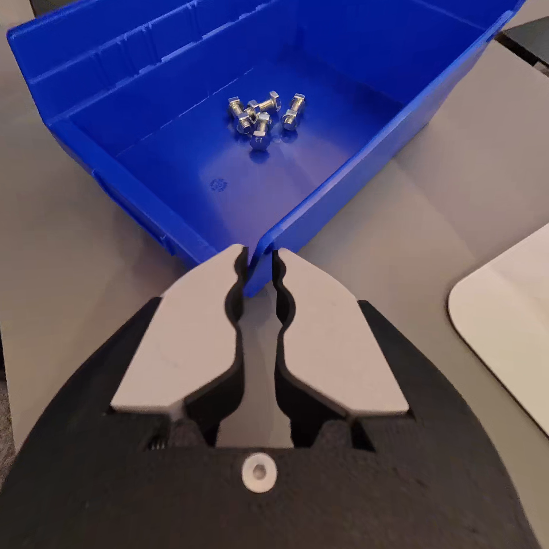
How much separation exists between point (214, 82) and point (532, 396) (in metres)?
0.36

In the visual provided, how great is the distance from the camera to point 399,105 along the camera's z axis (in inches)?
11.84

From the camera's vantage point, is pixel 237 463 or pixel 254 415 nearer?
pixel 237 463

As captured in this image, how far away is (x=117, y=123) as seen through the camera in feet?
0.78

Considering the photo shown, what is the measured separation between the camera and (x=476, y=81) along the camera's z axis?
1.103 feet

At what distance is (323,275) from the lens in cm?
10.8

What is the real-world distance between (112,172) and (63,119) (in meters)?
0.07

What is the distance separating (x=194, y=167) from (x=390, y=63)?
214 mm

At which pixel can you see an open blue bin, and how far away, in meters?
[364, 11], 0.270 meters

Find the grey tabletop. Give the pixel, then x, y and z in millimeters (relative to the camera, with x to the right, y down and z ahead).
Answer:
(459, 163), at (173, -105, 283)

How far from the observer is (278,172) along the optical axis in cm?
26.0

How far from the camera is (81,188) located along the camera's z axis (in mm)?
248

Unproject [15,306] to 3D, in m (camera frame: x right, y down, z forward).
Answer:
(-0.186, 0.022, 0.202)

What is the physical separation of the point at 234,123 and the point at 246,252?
0.21m

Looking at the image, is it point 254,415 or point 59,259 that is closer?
point 254,415

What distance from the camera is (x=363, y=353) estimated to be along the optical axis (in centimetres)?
7.9

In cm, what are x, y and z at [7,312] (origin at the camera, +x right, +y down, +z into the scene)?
(-19.1, 2.7, 20.0)

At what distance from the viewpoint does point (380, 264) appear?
0.23 metres

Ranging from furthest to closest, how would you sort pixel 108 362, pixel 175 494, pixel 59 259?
1. pixel 59 259
2. pixel 108 362
3. pixel 175 494

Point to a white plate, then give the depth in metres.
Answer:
(534, 296), 0.227 metres
